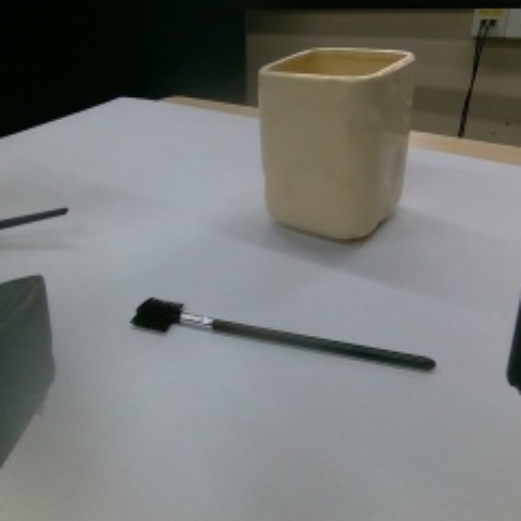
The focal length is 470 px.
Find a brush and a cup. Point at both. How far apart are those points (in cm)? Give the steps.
Brush: pixel (161, 313), depth ≈ 27.3 cm
Cup: pixel (333, 92), depth ≈ 26.5 cm
Offset in the image plane ≈ 15.9 cm
Depth offset = 27.3 - 26.5 = 0.8 cm
Straight-line distance = sqrt(offset in the image plane^2 + depth offset^2) = sqrt(15.9^2 + 0.8^2) = 15.9 cm
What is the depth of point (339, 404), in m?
0.212
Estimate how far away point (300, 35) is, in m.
1.583
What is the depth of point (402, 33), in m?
1.387
